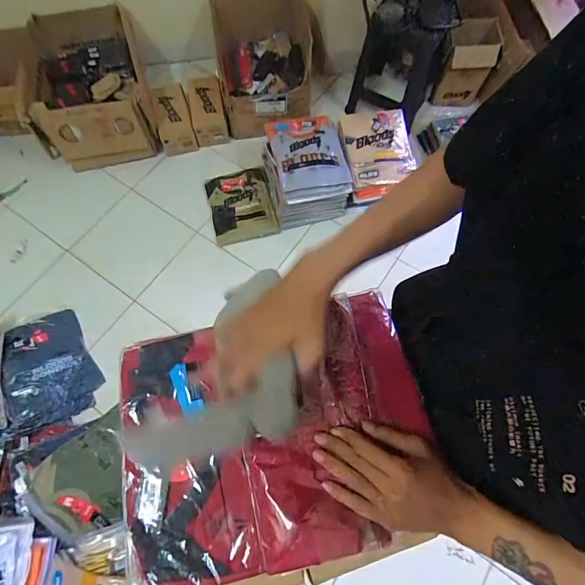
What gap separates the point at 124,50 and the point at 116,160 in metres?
0.531

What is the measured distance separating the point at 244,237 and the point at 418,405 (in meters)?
1.287

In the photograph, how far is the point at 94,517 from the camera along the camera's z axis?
1.194 m

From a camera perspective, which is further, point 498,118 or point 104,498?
point 104,498

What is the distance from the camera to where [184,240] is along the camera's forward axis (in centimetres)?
164.0

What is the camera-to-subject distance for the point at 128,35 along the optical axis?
5.824 ft

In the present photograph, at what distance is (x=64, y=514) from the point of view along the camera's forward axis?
3.830 ft

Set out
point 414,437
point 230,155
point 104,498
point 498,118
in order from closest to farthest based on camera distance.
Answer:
point 498,118 → point 414,437 → point 104,498 → point 230,155

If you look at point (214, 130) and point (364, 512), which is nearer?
point (364, 512)

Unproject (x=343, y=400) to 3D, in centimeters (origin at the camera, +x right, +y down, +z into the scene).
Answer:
(5.9, 12.5, 43.5)

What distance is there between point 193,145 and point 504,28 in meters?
1.468

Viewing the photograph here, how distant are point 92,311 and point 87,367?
238 mm

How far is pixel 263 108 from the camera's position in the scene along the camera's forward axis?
1.678m

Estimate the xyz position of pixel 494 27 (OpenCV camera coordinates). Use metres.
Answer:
(0.865, -1.133, 1.608)

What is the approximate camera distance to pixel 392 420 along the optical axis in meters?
0.434

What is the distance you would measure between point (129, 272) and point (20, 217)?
61.4cm

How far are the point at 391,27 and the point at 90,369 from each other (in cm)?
177.9

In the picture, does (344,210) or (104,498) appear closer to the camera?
(104,498)

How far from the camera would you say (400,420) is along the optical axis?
1.431 feet

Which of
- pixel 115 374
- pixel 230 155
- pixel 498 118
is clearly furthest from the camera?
pixel 230 155

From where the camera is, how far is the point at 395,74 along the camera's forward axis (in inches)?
74.18

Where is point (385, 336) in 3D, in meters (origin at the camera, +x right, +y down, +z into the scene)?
(0.120, 0.056, 0.485)

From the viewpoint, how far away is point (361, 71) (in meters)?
1.638
